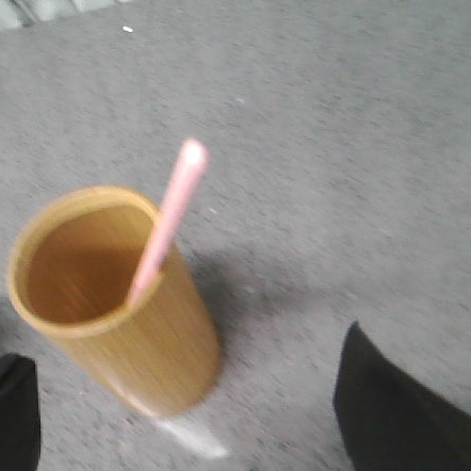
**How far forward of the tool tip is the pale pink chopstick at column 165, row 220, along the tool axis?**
8.9 cm

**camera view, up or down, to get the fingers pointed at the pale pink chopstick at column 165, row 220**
Up

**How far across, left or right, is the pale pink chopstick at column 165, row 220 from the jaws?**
0.7 cm left

